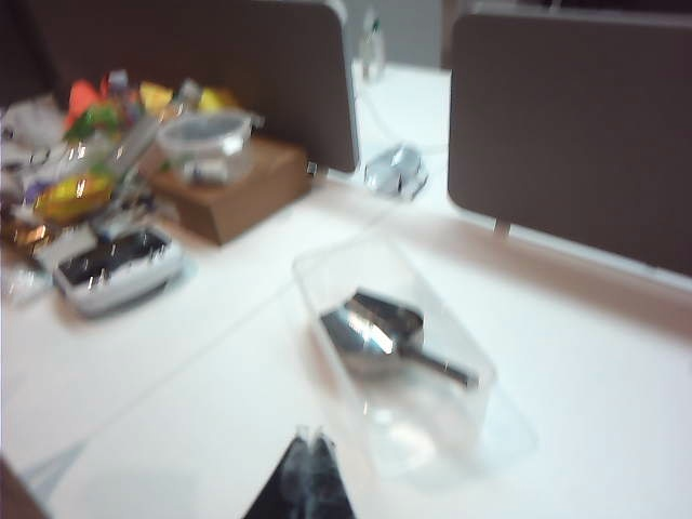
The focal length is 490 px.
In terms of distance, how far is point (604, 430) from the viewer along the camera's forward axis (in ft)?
1.702

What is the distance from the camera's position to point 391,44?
5.469ft

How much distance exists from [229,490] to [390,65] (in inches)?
55.78

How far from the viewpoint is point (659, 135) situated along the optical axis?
1.854ft

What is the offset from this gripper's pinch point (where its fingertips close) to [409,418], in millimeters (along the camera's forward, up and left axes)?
(452, -142, -72)

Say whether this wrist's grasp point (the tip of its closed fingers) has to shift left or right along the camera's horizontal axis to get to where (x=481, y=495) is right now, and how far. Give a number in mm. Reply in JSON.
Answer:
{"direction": "right", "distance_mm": 134}

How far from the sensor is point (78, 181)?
85.9 centimetres

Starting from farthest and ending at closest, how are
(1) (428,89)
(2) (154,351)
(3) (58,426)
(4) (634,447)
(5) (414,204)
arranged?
(1) (428,89) > (5) (414,204) > (2) (154,351) > (3) (58,426) > (4) (634,447)

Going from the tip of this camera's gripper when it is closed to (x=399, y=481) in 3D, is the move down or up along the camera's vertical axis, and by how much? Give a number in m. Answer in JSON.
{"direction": "down", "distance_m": 0.186}

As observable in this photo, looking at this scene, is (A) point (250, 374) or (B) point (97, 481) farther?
(A) point (250, 374)

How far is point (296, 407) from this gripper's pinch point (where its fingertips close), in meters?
0.500

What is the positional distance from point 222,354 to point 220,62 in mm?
625

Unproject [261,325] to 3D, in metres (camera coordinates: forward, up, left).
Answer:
(0.685, -0.095, 0.127)

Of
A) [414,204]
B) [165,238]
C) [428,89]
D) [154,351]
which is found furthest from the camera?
[428,89]

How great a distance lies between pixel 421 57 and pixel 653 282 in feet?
4.273

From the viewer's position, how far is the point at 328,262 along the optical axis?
2.096ft

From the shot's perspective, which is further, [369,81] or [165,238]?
[369,81]

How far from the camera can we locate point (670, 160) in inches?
22.50

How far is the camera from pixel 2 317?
0.744 m

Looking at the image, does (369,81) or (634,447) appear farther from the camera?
(369,81)

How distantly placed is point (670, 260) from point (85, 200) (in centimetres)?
88.9

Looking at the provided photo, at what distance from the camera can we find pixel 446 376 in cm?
50.1

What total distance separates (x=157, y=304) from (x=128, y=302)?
4.7 centimetres

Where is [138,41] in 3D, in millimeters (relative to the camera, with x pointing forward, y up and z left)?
(1117, 489, 482)

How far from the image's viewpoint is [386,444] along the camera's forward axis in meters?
0.526

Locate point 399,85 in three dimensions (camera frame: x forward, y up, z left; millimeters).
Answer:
(1435, 501, -138)

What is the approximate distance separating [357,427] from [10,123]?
4.914ft
